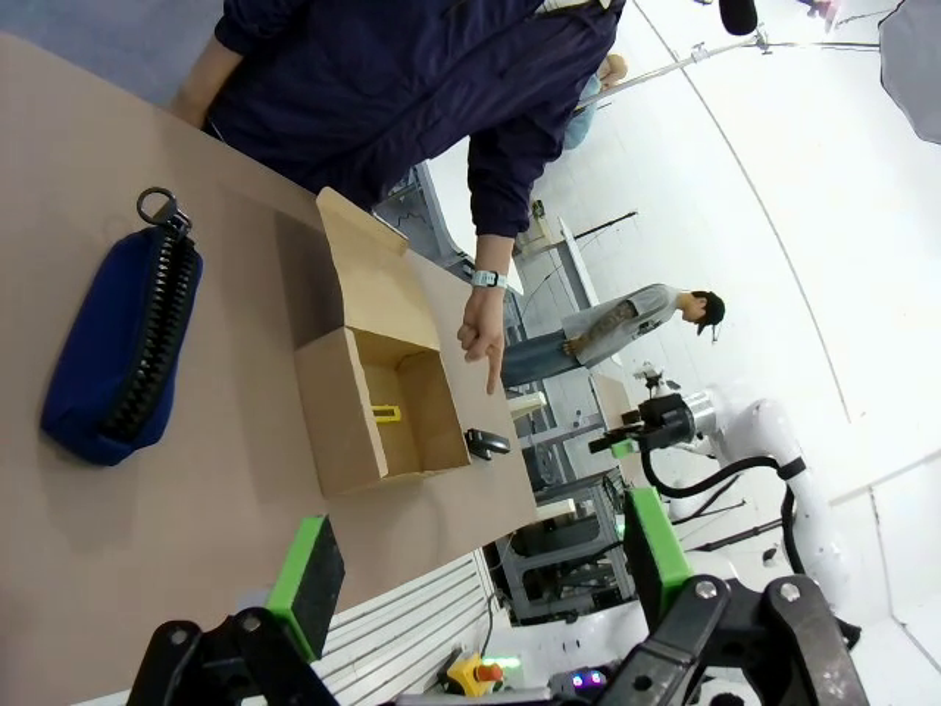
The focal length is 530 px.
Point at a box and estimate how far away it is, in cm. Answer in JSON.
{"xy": [344, 375], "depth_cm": 59.8}
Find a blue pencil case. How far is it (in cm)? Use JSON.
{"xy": [109, 397], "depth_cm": 32.6}
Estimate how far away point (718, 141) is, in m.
3.831
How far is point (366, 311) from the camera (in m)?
0.658
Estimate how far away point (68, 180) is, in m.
0.380
